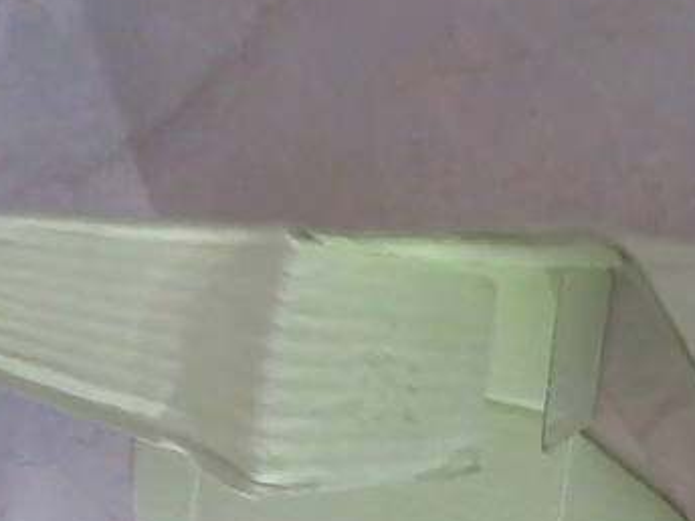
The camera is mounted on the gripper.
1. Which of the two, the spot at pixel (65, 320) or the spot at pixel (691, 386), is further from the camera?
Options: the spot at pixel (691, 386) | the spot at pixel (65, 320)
the spot at pixel (691, 386)
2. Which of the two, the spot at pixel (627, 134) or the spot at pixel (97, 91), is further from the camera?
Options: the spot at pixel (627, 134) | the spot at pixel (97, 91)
the spot at pixel (97, 91)
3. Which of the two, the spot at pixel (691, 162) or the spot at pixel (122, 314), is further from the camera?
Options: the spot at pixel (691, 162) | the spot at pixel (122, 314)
the spot at pixel (691, 162)
